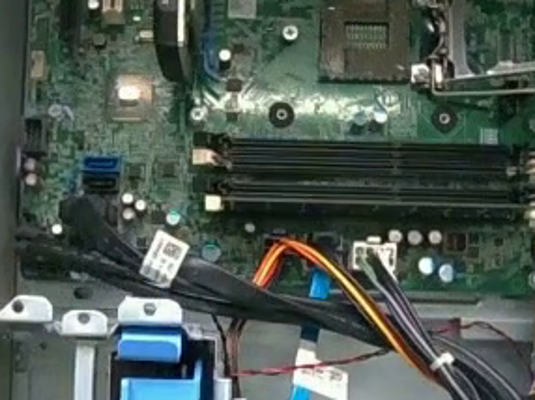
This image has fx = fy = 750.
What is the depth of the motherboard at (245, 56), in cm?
33.8
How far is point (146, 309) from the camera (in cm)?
20.2
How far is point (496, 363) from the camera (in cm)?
34.1
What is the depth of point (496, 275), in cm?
33.8
